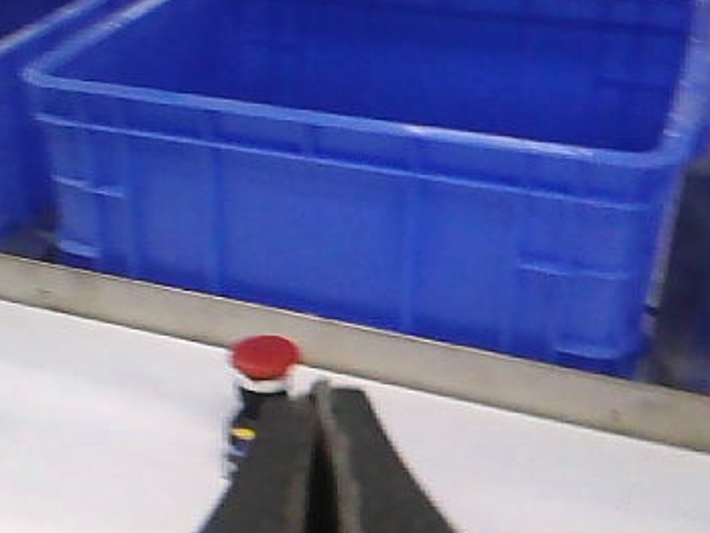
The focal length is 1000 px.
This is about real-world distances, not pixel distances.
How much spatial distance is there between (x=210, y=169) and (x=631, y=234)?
259mm

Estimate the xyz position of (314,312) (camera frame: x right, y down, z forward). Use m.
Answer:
(-0.027, 0.030, 0.669)

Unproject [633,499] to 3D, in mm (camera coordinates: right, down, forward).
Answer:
(149, 124, 563)

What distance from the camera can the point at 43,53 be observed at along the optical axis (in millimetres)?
739

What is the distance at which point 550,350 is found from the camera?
2.049ft

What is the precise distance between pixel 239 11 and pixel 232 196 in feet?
1.05

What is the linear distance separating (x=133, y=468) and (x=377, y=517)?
50.3 centimetres

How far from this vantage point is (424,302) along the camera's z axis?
25.04 inches

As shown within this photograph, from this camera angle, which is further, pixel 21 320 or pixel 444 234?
pixel 21 320

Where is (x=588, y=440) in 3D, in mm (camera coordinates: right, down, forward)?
(137, 102, 610)

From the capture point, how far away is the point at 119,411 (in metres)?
0.61

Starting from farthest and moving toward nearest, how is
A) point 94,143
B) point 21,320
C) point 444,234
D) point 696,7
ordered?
point 696,7
point 21,320
point 94,143
point 444,234

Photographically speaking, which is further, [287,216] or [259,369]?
[287,216]

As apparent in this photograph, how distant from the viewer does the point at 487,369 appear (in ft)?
2.07

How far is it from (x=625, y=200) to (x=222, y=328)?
283 mm

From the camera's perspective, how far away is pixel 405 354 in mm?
647

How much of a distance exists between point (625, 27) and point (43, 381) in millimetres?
519

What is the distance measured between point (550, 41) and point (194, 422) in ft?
1.44

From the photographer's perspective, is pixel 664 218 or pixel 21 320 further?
pixel 21 320

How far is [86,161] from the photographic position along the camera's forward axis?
2.188 feet

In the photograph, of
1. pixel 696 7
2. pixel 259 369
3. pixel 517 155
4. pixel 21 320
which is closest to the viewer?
pixel 259 369

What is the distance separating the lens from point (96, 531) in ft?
1.69

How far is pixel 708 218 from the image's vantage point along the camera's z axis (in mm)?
785
